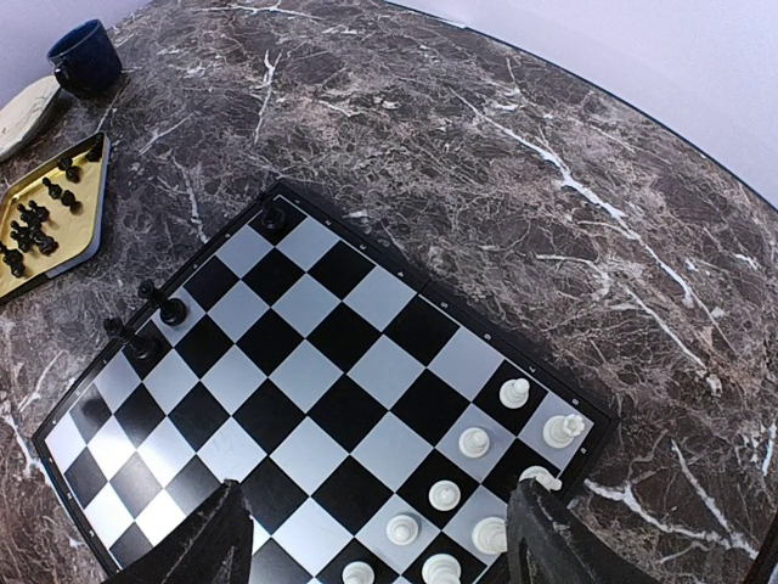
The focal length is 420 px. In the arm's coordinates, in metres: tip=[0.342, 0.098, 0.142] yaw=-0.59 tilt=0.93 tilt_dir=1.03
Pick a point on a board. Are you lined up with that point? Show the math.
Board: at (322, 377)
Going straight down, the gripper lands at: (395, 499)
Gap right in the picture ≈ -0.039 m
Gap up in the picture ≈ 0.068 m
Picture right, in the arm's axes = (cos(yaw), sin(yaw)) = (cos(-0.59), sin(-0.59)) = (0.831, -0.556)
Picture up, in the arm's axes = (-sin(yaw), cos(yaw)) = (0.556, 0.831)
Move = gap right × picture right + gap up × picture up = -0.039 × (0.831, -0.556) + 0.068 × (0.556, 0.831) = (0.005, 0.078) m
New position = tip + move = (0.342, 0.098) + (0.005, 0.078) = (0.347, 0.176) m
Length of the move = √(0.005² + 0.078²) = 0.078 m
Lined up (within 0.02 m)? 0.078 ≥ 0.02, so no
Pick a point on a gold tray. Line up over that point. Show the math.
Gold tray: at (74, 230)
Going straight down, the gripper lands at: (395, 499)
Gap right in the picture ≈ -0.302 m
Gap up in the picture ≈ 0.209 m
Picture right, in the arm's axes = (cos(yaw), sin(yaw)) = (cos(-0.59), sin(-0.59)) = (0.831, -0.556)
Picture up, in the arm's axes = (-sin(yaw), cos(yaw)) = (0.556, 0.831)
Move = gap right × picture right + gap up × picture up = -0.302 × (0.831, -0.556) + 0.209 × (0.556, 0.831) = (-0.135, 0.342) m
New position = tip + move = (0.342, 0.098) + (-0.135, 0.342) = (0.207, 0.440) m
Length of the move = √((-0.135)² + 0.342²) = 0.368 m
Lined up to begin with (within 0.02 m)? 0.368 ≥ 0.02, so no
